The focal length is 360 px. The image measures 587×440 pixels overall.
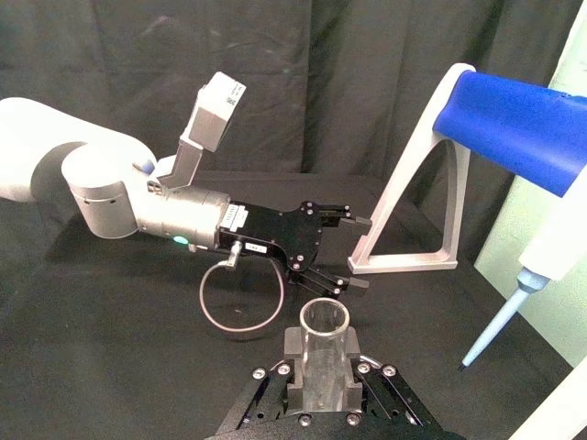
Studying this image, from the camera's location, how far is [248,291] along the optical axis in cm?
44.4

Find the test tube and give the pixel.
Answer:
(322,334)

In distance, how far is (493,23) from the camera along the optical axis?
683mm

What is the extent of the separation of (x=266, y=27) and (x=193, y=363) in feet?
1.89

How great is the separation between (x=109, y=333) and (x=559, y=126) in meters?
0.45

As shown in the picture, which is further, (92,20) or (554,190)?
(92,20)

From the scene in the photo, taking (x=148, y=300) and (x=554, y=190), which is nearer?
(x=554, y=190)

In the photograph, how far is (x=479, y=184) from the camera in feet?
2.72

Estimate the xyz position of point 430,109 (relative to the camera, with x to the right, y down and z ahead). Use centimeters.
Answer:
(15.5, -12.5, 40.4)

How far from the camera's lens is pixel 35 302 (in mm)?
394

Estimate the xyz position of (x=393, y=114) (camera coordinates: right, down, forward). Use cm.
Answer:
(21.5, -22.8, 76.8)

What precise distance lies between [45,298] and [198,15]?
51.8cm

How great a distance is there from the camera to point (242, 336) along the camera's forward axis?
38.4 centimetres

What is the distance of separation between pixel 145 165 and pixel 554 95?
37.2 centimetres

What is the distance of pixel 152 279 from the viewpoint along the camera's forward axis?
1.462 feet

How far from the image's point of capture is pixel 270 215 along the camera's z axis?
36.0cm

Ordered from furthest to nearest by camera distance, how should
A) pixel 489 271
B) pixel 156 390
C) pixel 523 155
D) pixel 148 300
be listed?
pixel 489 271
pixel 148 300
pixel 156 390
pixel 523 155

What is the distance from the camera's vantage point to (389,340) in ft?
1.34
